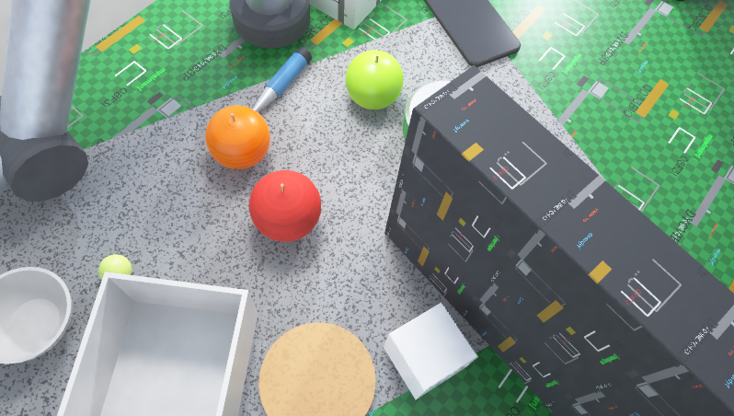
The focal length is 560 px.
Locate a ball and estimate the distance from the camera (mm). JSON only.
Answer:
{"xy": [115, 265], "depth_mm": 484}

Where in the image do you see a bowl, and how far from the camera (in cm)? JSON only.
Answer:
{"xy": [21, 315], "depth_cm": 48.3}

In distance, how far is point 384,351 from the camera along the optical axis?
1.616ft

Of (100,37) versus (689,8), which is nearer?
(689,8)

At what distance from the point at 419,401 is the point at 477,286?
11.5cm

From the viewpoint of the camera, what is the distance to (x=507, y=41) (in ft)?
2.117

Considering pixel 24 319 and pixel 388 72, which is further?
pixel 388 72

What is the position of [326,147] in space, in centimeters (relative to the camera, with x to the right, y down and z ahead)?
(-4.1, -6.2, 57.9)

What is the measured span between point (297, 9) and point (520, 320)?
40.2 cm

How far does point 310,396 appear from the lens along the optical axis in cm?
46.9

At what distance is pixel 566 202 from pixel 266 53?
1.340 ft

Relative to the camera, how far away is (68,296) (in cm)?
46.5

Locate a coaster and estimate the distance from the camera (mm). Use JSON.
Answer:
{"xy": [316, 380], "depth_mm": 474}

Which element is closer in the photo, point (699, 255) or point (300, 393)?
point (300, 393)

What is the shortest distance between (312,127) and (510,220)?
29.6cm

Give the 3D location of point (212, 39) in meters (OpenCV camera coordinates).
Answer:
(-0.174, -0.189, 0.632)

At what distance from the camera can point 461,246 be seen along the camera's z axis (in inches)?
16.67

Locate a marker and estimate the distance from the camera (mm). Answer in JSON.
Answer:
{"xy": [283, 77], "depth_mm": 592}

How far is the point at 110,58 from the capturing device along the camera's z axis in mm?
612

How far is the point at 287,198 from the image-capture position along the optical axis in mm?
485

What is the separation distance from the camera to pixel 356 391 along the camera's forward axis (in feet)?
1.550
